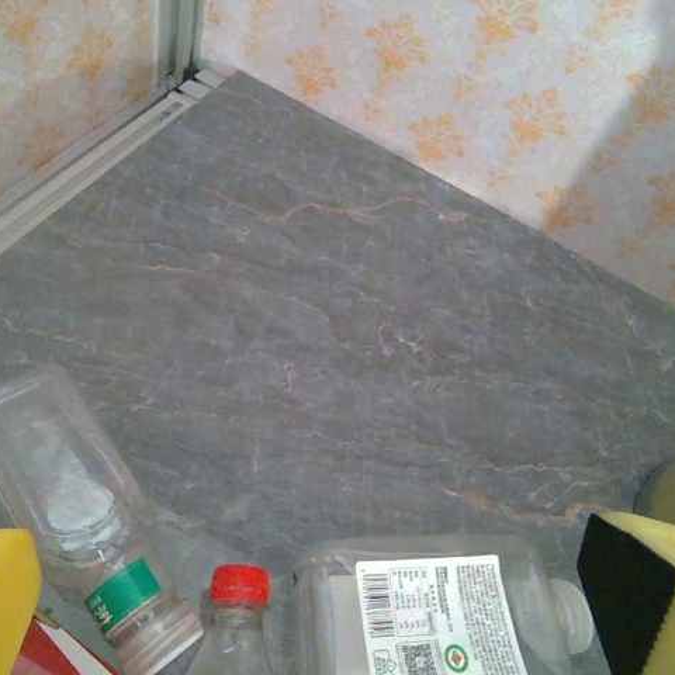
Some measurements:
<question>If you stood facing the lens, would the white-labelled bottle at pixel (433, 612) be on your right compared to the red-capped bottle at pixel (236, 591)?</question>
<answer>no</answer>
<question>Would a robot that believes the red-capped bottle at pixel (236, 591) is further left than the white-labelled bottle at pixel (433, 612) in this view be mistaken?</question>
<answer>no</answer>
